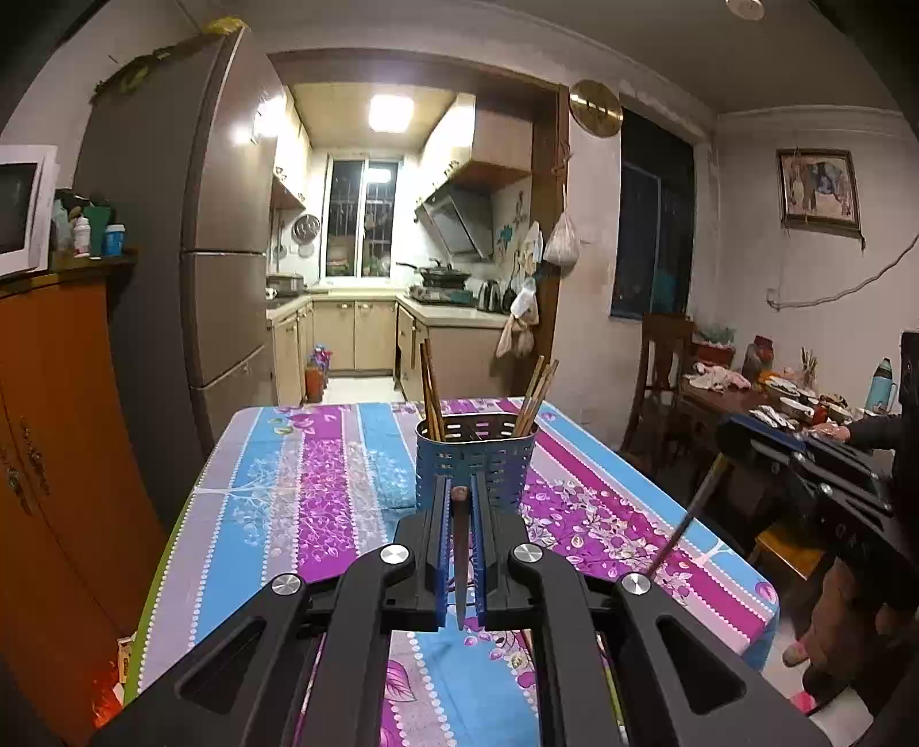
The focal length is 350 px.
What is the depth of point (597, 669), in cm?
4.4
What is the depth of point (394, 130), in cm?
249.2
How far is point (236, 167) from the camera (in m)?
0.736
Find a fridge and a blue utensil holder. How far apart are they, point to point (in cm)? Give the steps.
Fridge: at (208, 291), depth ≈ 74.4 cm
Blue utensil holder: at (477, 445), depth ≈ 39.5 cm
Offset in the image plane ≈ 75.9 cm
Depth offset = 74.4 - 39.5 = 34.9 cm
Distance = √(offset in the image plane² + depth offset²) = √(75.9² + 34.9²) = 83.5 cm
